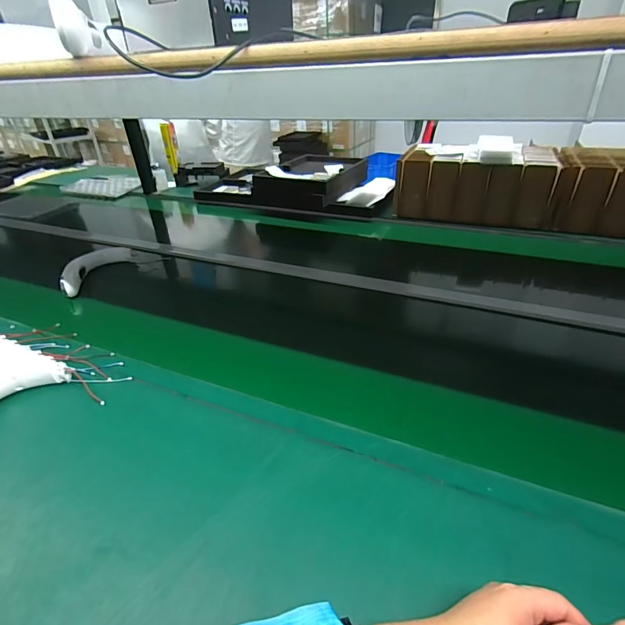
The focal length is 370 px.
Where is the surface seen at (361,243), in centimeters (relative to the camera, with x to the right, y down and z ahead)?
(18.2, -25.6, 137.6)

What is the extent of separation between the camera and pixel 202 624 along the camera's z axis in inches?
13.93

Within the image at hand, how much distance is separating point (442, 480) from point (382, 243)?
3.344 ft

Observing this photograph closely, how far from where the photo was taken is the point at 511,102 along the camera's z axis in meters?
0.271

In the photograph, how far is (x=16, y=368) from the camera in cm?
61.9

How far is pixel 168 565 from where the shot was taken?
39.8 cm

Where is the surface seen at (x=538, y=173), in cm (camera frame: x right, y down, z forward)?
(64.6, -39.7, 106.5)

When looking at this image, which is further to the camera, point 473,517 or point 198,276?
point 198,276

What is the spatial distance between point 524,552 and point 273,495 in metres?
0.280

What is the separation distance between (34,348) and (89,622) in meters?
0.494

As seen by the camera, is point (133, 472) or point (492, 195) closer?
point (133, 472)

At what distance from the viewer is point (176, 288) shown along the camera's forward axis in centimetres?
190.4

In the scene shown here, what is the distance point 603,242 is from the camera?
109.9 cm

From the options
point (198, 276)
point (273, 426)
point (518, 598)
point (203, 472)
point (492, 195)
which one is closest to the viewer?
point (518, 598)

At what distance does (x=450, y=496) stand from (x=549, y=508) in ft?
0.340

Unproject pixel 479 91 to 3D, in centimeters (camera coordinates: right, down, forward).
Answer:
(12.4, -16.3, 27.5)

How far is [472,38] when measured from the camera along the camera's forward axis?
0.264 meters

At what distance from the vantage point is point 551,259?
3.852 ft

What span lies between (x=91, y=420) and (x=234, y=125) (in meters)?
2.508

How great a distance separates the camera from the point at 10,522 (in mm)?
442

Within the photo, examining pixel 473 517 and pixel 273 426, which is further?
pixel 273 426

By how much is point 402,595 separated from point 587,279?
118.6 cm

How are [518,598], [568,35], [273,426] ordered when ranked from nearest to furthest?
[568,35] → [518,598] → [273,426]
